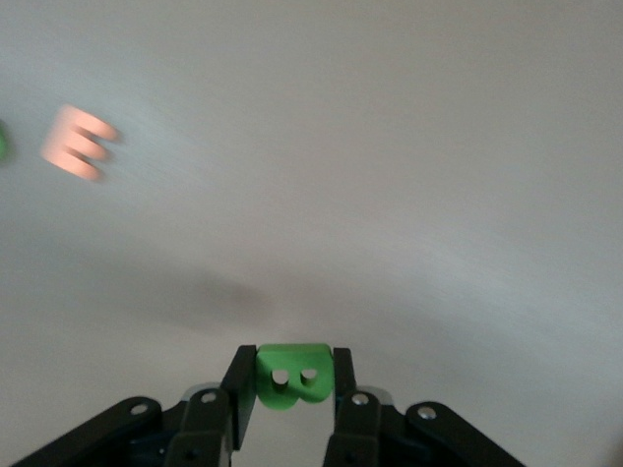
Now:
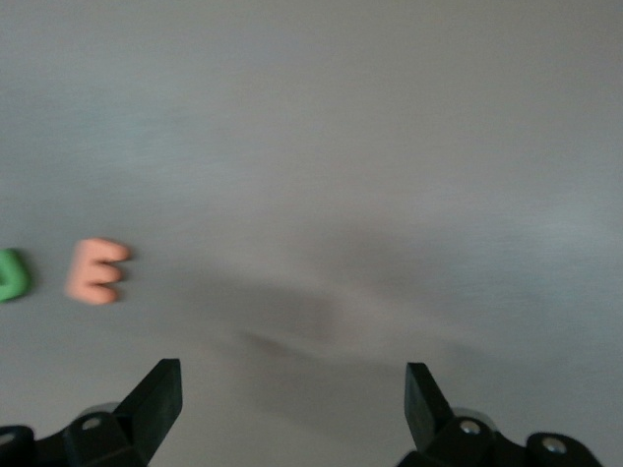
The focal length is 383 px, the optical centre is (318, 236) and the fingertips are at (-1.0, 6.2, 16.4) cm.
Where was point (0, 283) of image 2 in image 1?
out of view
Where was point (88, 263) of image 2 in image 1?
[71, 128]
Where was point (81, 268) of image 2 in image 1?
[62, 130]
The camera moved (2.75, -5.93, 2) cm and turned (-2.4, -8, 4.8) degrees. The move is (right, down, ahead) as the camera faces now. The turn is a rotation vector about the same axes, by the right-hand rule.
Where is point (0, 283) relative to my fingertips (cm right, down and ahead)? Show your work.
Same point in image 1: out of view, so can't triangulate
Estimated depth: about 19.5 cm
Right of the camera: about -16.4 cm
Down from the camera: about 2.4 cm
Offset = (right, down, depth) - fingertips = (-16.4, 2.4, 19.5) - (-1.0, 6.2, 16.4) = (-15.4, -3.8, 3.1) cm
Between the fingers? no
